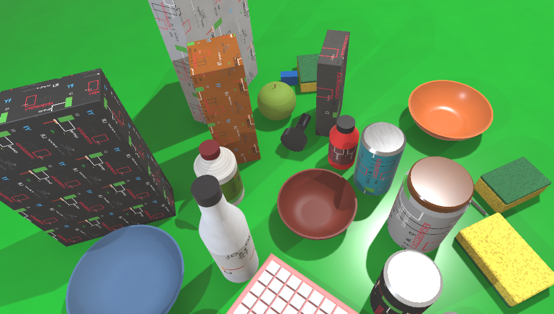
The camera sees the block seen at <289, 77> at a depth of 77 cm.
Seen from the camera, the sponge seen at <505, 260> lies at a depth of 50 cm.
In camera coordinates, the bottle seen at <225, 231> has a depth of 41 cm.
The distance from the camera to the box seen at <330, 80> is 57 cm.
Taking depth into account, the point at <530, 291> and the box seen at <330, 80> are 41 cm apart.
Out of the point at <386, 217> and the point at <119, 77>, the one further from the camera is the point at <119, 77>.
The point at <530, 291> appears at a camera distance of 47 cm.
